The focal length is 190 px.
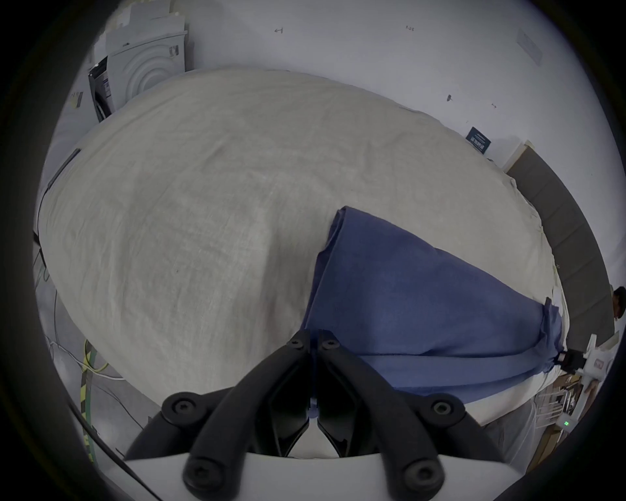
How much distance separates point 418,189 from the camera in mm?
238

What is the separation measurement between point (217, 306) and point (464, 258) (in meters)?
0.286

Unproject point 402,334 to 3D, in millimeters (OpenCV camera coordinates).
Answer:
(66, 62, 120)

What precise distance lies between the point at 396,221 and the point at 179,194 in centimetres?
23.6

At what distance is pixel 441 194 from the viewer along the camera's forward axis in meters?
0.253

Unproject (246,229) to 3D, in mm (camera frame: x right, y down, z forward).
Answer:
(-56, -19, 148)

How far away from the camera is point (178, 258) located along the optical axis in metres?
0.123

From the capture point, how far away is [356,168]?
0.222m

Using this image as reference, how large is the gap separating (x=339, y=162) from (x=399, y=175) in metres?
0.098

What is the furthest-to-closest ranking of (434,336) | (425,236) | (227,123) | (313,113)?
(313,113), (227,123), (425,236), (434,336)

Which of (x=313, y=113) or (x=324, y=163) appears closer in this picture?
(x=324, y=163)

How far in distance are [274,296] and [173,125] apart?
358mm

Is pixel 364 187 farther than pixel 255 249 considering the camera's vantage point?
Yes

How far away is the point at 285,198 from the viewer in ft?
0.563

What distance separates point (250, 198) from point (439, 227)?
237 mm

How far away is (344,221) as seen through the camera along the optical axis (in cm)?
13.7

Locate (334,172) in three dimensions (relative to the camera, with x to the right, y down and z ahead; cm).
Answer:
(2.5, -9.5, 20.7)

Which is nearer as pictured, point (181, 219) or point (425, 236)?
point (181, 219)

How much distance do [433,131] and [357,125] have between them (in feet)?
1.398

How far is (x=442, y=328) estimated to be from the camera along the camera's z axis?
12.4 cm

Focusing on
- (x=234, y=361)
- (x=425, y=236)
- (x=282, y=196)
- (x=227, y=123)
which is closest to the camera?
(x=234, y=361)

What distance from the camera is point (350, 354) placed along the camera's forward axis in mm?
80

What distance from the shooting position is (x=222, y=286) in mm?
121
